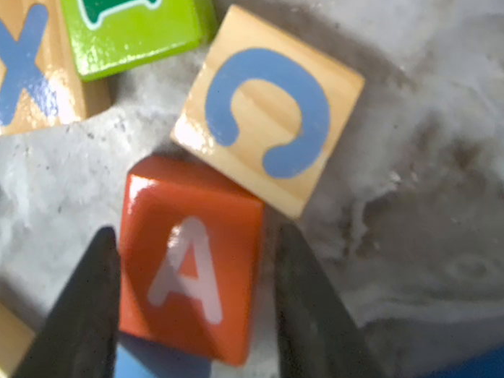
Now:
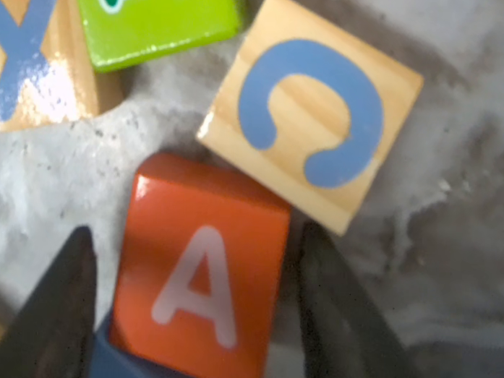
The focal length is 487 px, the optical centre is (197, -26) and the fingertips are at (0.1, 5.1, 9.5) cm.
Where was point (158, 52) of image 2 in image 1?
[134, 62]
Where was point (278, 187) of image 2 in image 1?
[242, 179]
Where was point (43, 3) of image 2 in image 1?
[36, 21]
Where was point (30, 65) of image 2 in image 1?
[26, 76]
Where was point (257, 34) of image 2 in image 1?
[219, 44]
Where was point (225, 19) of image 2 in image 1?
[190, 32]
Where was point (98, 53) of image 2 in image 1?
[84, 64]
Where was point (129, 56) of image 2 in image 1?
[110, 66]
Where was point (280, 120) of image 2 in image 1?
[241, 119]
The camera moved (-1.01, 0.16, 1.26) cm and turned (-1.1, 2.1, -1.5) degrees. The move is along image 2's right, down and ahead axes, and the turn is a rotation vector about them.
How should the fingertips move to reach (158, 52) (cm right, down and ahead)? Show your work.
Match in image 1: (134, 62)
Lens distortion: small
With the camera's turn undone = (134, 62) rotated by (1.1, -2.1, 1.5) degrees = (114, 51)
Disparity in x = 114 - 158 = -44 px
Pixels from centre = 114 - 197 = -83 px
Depth = (focal length · move right - pixels from centre · move ahead) / disparity = (487 · (-1.01) - (-83) · 1.26) / (-44) = (-491.87 - (-104.58)) / (-44) = -387.29 / (-44) = 8.8 cm
Right of the camera = (x - centre x) · depth / focal length = (158 - 197) · 8.8 / 487 = -0.7 cm
Down from the camera = (y - centre y) · depth / focal length = (52 - (-26)) · 8.8 / 487 = 1.4 cm
From the fingertips = (right, down, depth) - fingertips = (-0.7, 1.4, 8.8) - (0.1, 5.1, 9.5) = (-0.8, -3.7, -0.7) cm
If I closed now, would that point be between the fingertips? no
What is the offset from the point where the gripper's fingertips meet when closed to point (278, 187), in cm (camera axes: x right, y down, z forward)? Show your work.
Match in image 1: (242, 179)
Lens distortion: small
With the camera's turn undone = (242, 179) rotated by (1.1, -2.1, 1.5) degrees = (219, 168)
Disparity in x = 219 - 278 = -59 px
Pixels from centre = 219 - 197 = 22 px
Depth = (focal length · move right - pixels from centre · move ahead) / disparity = (487 · (-1.01) - 22 · 1.26) / (-59) = (-491.87 - 27.72) / (-59) = -519.59 / (-59) = 8.8 cm
Right of the camera ≈ 1.5 cm
Down from the camera ≈ 3.6 cm
From the fingertips = (right, down, depth) - fingertips = (1.5, 3.6, 8.8) - (0.1, 5.1, 9.5) = (1.4, -1.5, -0.7) cm
If I closed now, would that point be between the fingertips? maybe
